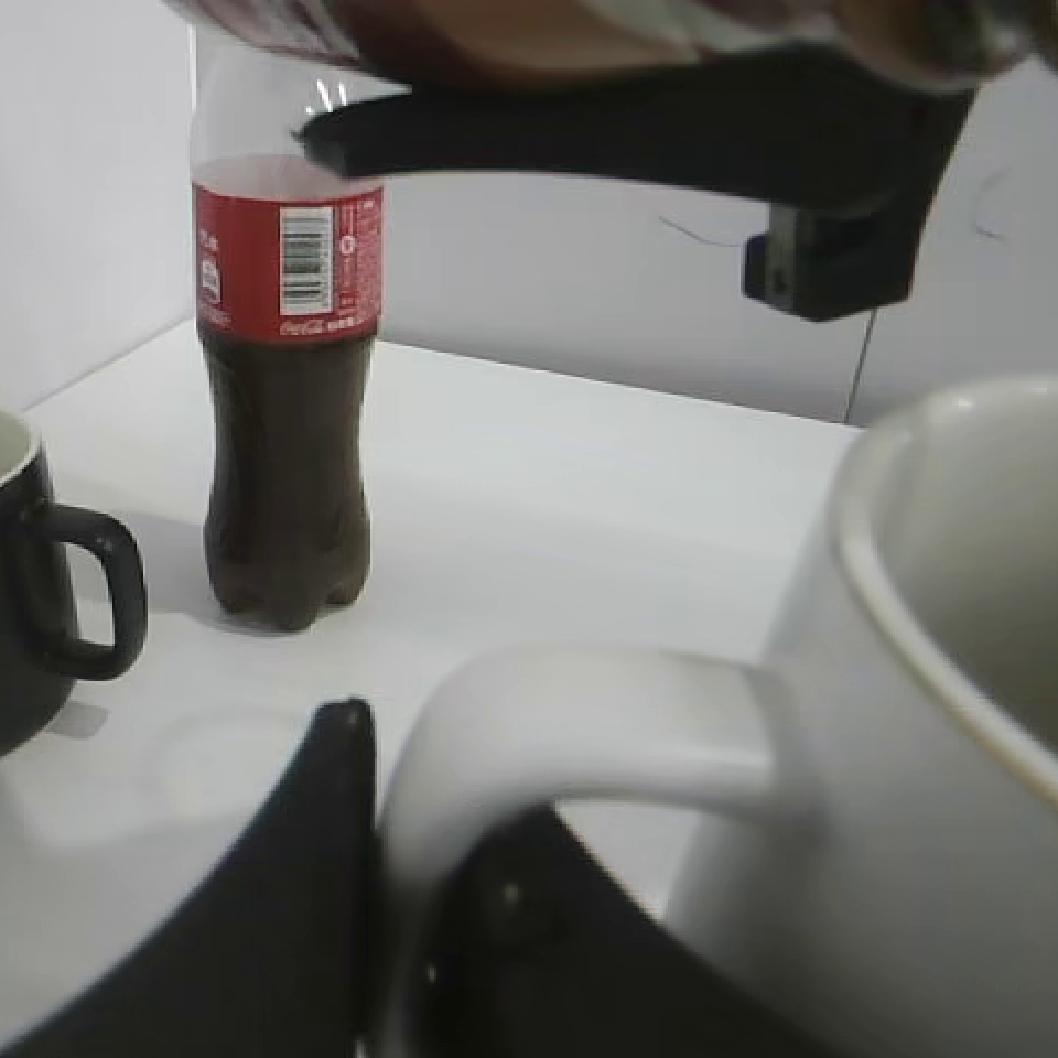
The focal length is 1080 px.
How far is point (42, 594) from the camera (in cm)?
32.7
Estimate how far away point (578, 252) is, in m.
0.62
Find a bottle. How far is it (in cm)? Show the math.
Location: (285, 232)
Edge pixels: (202, 341), (374, 335)
Span in pixels = √((374 − 202)² + (341 − 335)²) = 172 px
Actual span ≈ 5.6 cm
Distance = focal length × actual span ÷ span in pixels = 1080 × 5.6 ÷ 172 = 35.2 cm
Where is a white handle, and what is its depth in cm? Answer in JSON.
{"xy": [536, 726], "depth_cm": 8.0}
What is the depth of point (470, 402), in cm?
59.3
